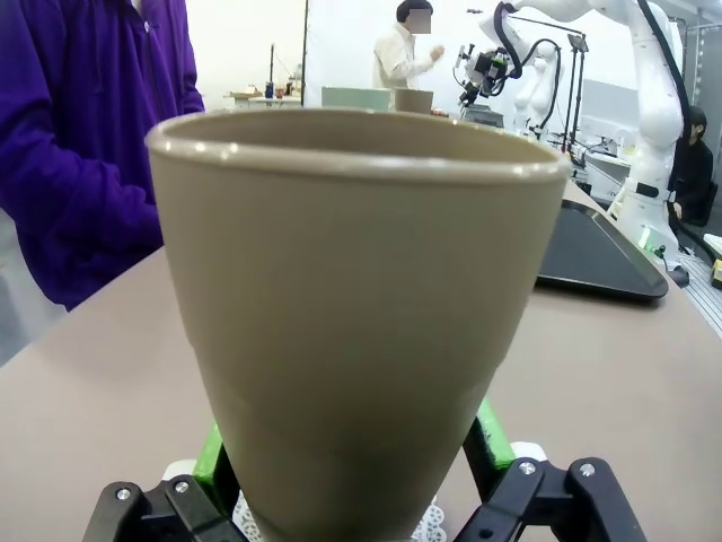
Would the surface at (15, 164) be more than 580 mm from the camera in this shot? Answer: No
distance from camera to the surface at (521, 142)? Answer: That's 84 mm.
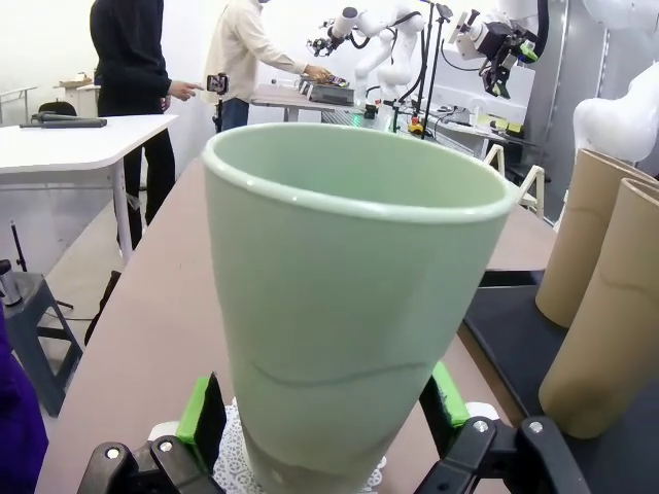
Would the surface at (371, 394) be more than 200 mm from the camera in this shot? Answer: No
distance from camera to the surface at (621, 266)? Answer: That's 153 mm.
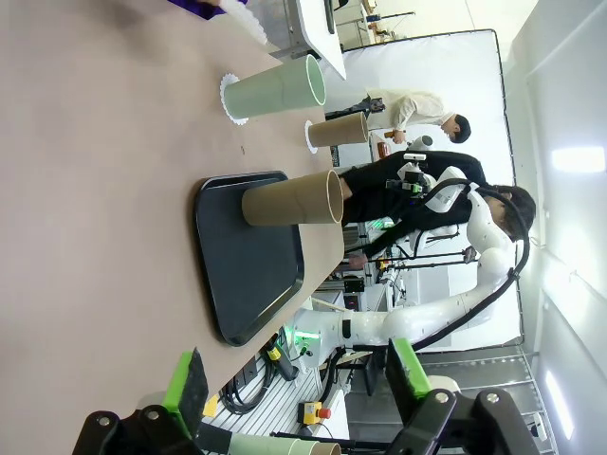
Would the surface at (462, 391) be more than 2000 mm from the camera in this shot? Answer: Yes
distance from camera to the surface at (494, 336)? Answer: That's 3338 mm.
